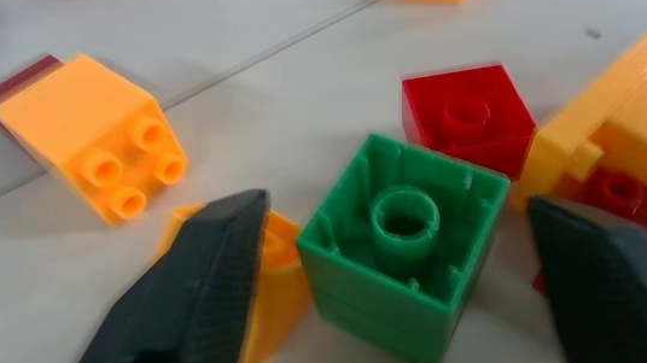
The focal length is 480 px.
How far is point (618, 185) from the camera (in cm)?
12.0
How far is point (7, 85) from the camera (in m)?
0.183
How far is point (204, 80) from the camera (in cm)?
18.9
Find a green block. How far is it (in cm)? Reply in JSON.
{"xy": [394, 247], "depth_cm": 10.2}
